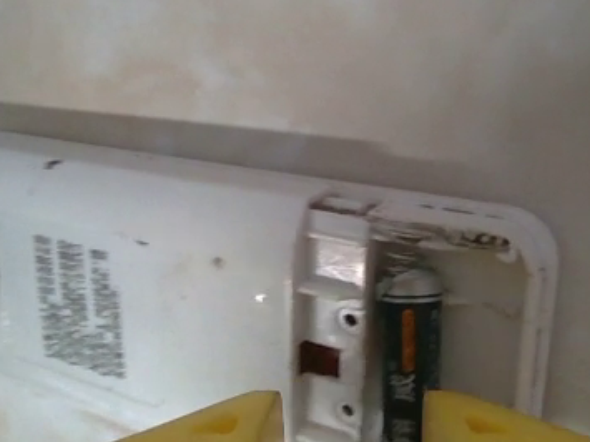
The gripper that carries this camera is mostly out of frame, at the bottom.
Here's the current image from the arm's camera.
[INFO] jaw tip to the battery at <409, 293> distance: 0.8 inches
